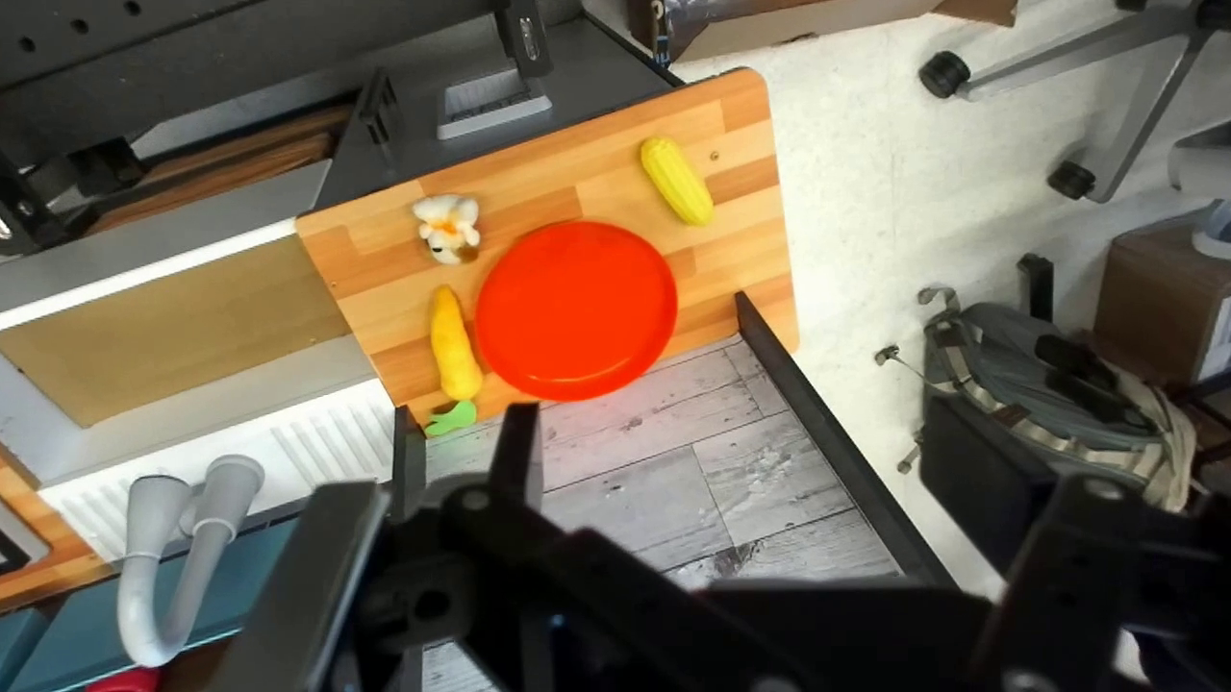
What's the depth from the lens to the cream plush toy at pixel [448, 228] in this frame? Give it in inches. ~21.7 in
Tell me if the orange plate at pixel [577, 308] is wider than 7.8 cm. yes
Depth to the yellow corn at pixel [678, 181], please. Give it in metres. ~0.578 m
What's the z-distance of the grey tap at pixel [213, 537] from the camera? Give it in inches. ~23.6 in
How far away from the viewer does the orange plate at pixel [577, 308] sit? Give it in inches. ~24.9 in
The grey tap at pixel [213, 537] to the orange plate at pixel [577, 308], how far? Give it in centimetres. ~36.7 cm
